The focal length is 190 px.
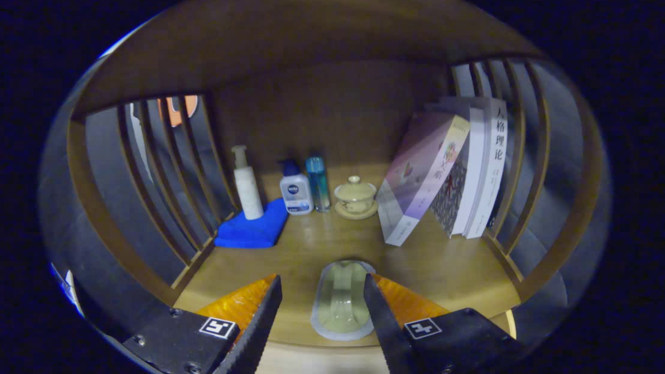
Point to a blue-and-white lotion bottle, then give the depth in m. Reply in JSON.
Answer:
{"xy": [295, 190], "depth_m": 0.392}

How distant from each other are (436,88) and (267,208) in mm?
495

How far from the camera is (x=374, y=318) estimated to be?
0.312 feet

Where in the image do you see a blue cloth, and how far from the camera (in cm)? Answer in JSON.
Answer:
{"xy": [253, 229], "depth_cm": 34.4}

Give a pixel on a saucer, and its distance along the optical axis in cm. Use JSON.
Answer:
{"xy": [354, 216], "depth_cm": 37.2}

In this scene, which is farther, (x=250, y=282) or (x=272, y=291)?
(x=250, y=282)

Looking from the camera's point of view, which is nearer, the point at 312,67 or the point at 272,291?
the point at 272,291

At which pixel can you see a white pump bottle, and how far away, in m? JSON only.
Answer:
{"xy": [248, 187], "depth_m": 0.388}

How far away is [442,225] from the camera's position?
1.046 ft

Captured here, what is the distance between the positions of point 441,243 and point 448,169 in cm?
14.8

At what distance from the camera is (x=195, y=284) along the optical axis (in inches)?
8.80

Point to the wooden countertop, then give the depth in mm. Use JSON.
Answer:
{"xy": [448, 271], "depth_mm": 218}

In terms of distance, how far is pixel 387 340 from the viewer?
0.066 m

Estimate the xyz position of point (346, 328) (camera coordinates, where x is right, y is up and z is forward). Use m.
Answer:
(0.016, -0.161, 0.143)

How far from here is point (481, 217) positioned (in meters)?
0.248

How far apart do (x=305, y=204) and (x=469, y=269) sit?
1.134ft

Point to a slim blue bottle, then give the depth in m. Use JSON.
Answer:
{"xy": [318, 183], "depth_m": 0.397}

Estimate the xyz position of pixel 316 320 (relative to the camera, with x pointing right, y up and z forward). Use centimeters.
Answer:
(-1.6, -16.4, 16.0)

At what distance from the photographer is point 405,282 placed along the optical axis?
0.219 m

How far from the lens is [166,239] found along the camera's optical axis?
211 mm

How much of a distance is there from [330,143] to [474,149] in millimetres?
272

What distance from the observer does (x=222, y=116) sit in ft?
1.179

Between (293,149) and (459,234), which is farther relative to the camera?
(293,149)
